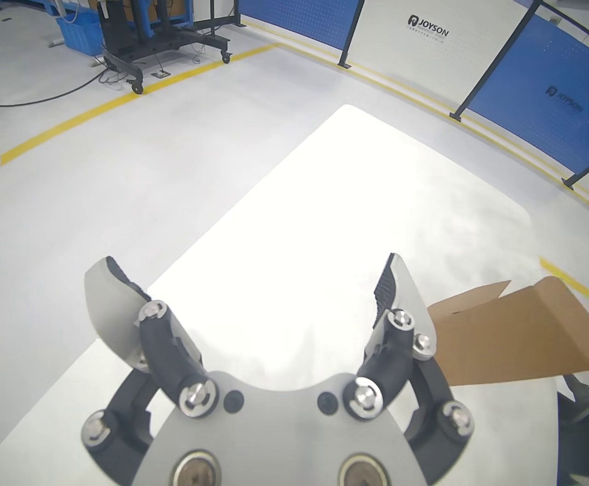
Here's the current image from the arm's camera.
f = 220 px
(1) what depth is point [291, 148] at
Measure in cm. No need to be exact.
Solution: 147 centimeters
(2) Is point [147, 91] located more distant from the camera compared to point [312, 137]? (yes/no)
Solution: yes
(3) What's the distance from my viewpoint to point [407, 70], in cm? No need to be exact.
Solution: 227 centimeters
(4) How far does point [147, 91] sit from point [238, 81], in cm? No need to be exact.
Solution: 76 centimeters
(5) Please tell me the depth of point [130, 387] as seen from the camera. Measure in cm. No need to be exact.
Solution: 8 centimeters
